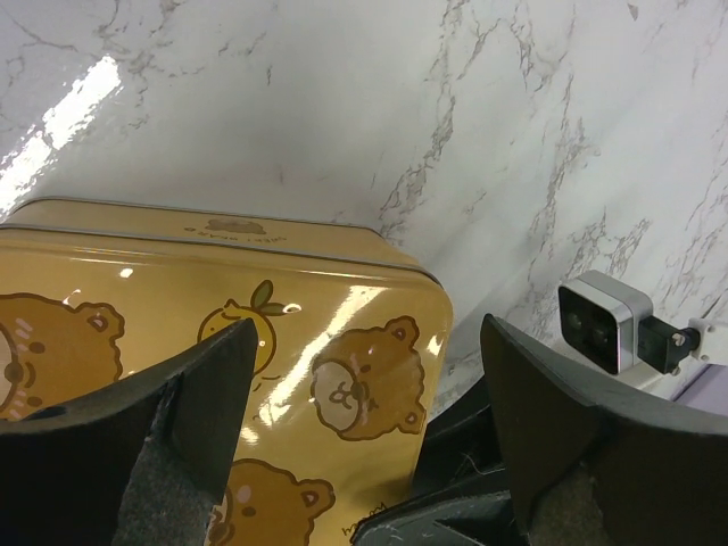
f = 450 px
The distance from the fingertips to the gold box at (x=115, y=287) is 88mm.
